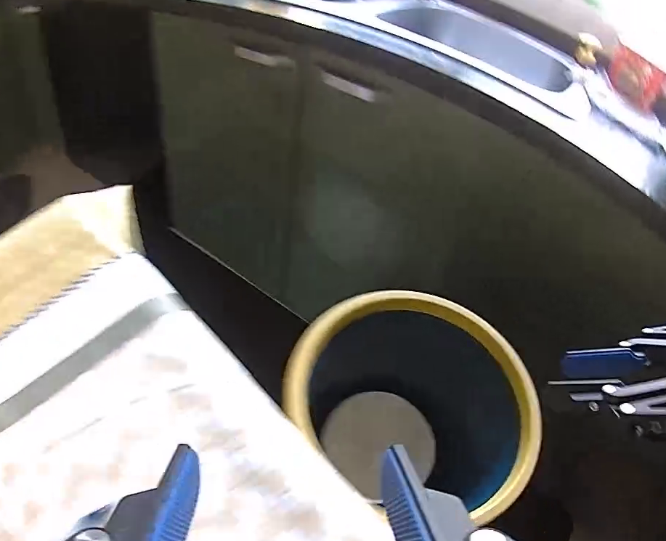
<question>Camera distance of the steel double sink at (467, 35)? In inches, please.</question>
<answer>33.8 inches</answer>
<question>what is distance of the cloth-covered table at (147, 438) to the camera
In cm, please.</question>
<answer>25.4 centimetres</answer>
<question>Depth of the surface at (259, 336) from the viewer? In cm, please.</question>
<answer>108.4 centimetres</answer>
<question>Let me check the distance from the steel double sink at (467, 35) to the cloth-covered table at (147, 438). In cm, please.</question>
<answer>97.2 centimetres</answer>
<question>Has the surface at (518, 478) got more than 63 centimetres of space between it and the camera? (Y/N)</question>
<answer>N</answer>
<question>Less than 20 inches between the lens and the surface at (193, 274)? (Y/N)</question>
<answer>N</answer>
